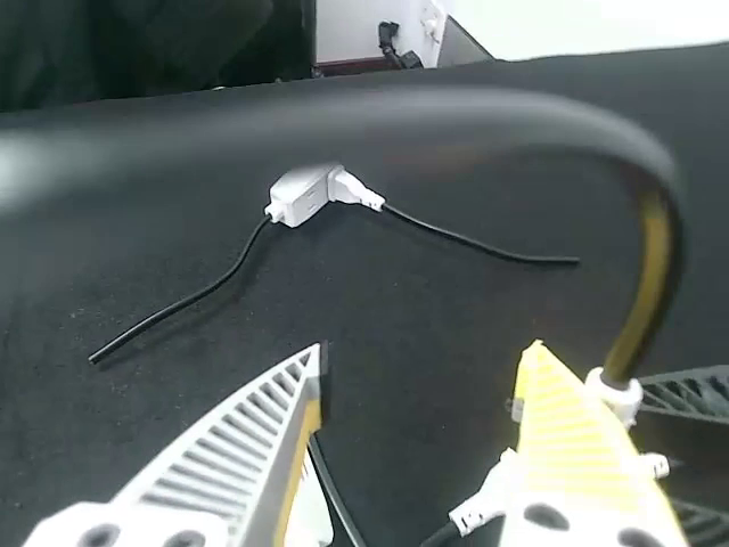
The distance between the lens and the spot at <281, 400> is 10 centimeters.
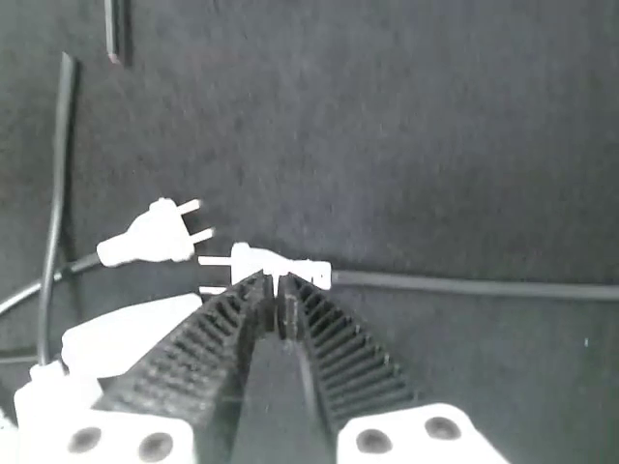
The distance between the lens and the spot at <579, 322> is 17 centimeters.
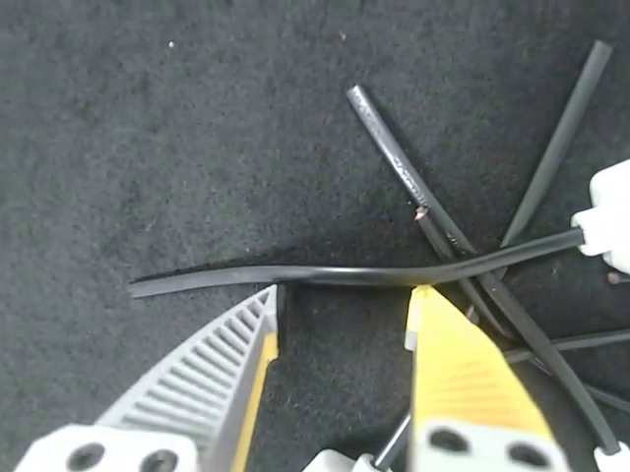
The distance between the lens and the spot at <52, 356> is 14 centimeters.
